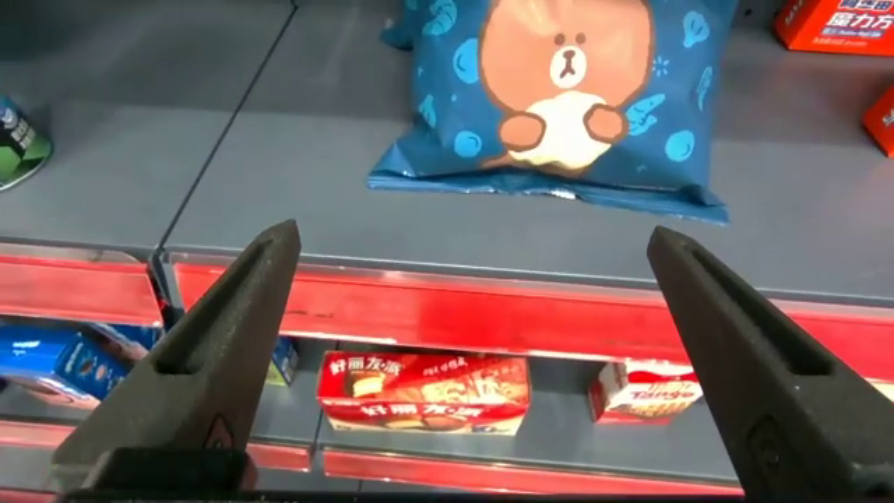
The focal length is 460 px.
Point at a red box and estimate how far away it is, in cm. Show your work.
Location: (386, 391)
Endpoints: (319, 389), (528, 396)
Span in pixels = sqrt((528 - 319)^2 + (396 - 389)^2) = 209 px
Actual span ≈ 24.0 cm
Depth = focal length * actual span / span in pixels = 460 * 24.0 / 209 = 52.8 cm
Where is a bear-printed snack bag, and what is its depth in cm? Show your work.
Location: (566, 84)
Endpoints: (413, 98), (711, 110)
Span in pixels = sqrt((711 - 413)^2 + (110 - 98)^2) = 298 px
Actual span ≈ 16.1 cm
Depth = focal length * actual span / span in pixels = 460 * 16.1 / 298 = 24.9 cm
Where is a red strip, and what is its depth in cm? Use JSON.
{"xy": [352, 465], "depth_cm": 60.0}
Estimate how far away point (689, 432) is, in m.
0.614
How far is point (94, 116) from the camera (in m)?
0.326
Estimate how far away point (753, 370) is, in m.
0.081
